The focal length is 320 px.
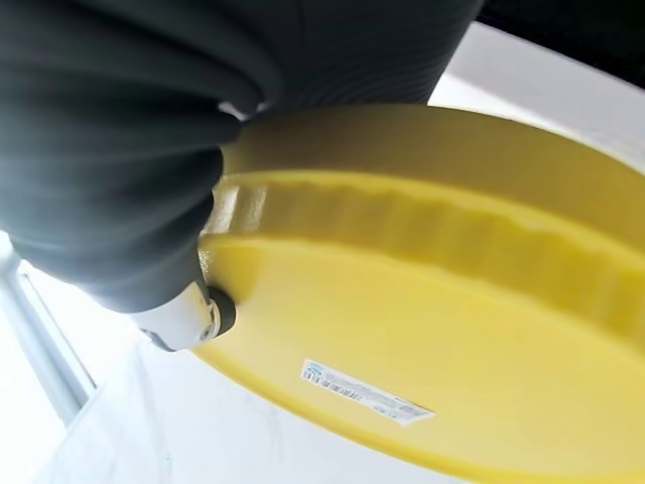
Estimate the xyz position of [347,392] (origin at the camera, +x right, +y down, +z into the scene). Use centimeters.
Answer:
(1.9, 6.5, 15.2)

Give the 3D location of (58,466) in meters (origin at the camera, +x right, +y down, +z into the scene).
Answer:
(-0.579, 0.489, 0.736)

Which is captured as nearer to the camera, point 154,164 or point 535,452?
point 154,164

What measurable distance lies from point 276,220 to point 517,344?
7.0 cm

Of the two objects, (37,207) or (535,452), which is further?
(535,452)

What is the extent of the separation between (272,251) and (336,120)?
0.036 metres

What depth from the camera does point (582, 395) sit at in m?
0.090

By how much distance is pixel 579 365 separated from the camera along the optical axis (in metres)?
0.079

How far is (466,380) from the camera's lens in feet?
0.355

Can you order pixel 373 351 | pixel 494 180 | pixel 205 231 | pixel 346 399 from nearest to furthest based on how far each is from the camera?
pixel 494 180 < pixel 205 231 < pixel 373 351 < pixel 346 399

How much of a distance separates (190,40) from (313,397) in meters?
0.166

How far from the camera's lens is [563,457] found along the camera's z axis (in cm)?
12.9

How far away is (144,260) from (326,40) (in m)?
0.057

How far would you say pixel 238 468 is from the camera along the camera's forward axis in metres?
0.549

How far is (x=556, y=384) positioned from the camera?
0.090m

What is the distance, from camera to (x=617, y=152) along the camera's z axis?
199 millimetres

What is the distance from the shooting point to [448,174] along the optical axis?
53 millimetres

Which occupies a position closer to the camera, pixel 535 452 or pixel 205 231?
pixel 205 231

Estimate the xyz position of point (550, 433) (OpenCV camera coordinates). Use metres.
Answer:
(0.090, 0.065, 0.116)

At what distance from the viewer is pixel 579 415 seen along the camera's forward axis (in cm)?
10.0

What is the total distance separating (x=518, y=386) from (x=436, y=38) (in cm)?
10.1

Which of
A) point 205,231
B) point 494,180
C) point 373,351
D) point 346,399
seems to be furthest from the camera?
point 346,399

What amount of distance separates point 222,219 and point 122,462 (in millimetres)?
817
